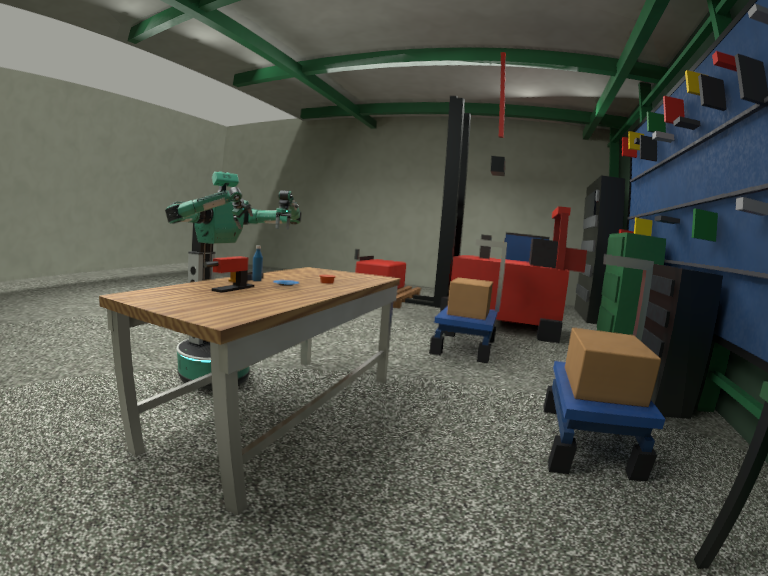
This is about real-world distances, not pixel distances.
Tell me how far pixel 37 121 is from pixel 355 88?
6.764 meters

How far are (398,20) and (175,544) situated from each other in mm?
5650

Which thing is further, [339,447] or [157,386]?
[157,386]

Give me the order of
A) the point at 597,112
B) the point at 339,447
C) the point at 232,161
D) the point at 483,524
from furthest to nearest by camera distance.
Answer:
the point at 232,161, the point at 597,112, the point at 339,447, the point at 483,524

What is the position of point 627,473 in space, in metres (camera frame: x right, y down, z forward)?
(1.411, 1.075, 1.780)

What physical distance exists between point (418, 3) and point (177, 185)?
820.7 centimetres

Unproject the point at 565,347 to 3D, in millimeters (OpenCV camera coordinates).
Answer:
(2299, 754, 4548)

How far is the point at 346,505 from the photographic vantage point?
5.165 ft

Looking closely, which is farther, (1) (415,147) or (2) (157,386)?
(1) (415,147)

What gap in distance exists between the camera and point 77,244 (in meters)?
6.748

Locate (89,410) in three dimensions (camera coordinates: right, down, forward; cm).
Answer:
(-189.6, 78.9, 193.0)

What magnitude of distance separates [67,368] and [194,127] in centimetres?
920.5

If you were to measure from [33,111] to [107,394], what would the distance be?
23.717 ft

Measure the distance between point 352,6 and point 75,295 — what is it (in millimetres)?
5844

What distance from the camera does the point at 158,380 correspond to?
258.8cm

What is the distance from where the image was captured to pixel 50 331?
3.131m

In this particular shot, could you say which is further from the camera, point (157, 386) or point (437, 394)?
point (437, 394)

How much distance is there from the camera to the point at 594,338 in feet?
7.196

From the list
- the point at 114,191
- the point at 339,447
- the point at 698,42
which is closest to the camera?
the point at 339,447

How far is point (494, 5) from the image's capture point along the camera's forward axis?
366.9cm

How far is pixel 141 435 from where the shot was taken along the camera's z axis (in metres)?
1.670

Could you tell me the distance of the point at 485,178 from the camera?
8.441m

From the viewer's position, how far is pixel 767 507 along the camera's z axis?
1.170m
